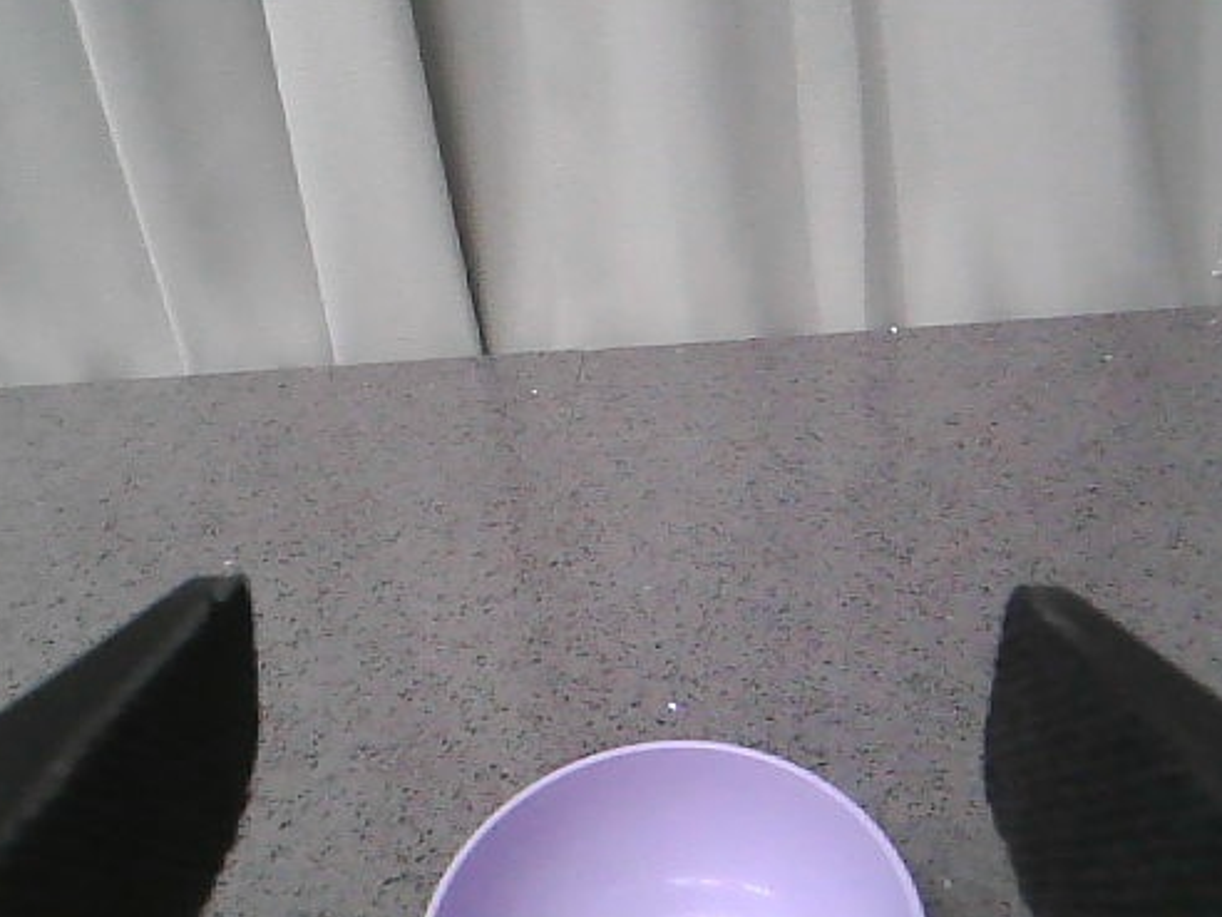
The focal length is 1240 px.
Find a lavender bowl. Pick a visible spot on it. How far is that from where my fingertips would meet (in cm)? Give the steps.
Where the fingertips would meet: pixel (635, 677), depth ≈ 12.0 cm
Lavender bowl: pixel (661, 868), depth ≈ 37.8 cm
Forward = object depth - fingertip depth = 37.8 - 12.0 = 25.8 cm
Right of the fingertips ≈ 0.8 cm
Down from the fingertips ≈ 12.2 cm
Distance = sqrt(forward^2 + right^2 + down^2) = sqrt(25.8^2 + 0.8^2 + 12.2^2) = 28.6 cm
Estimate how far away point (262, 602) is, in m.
0.571
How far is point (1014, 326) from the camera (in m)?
0.730
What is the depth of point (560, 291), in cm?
76.3
